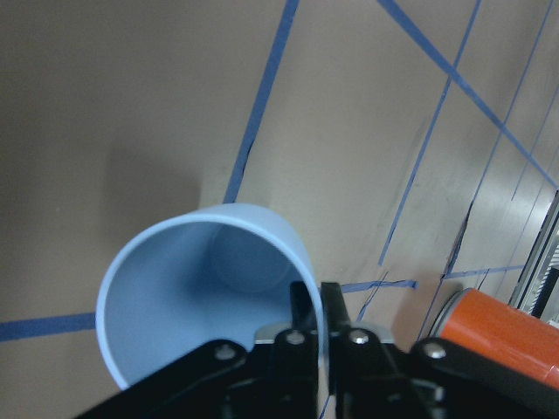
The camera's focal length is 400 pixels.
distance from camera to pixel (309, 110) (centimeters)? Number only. 29.8
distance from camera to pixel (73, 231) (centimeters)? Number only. 21.0
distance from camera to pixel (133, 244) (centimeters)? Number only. 14.0
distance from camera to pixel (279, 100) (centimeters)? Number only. 27.5
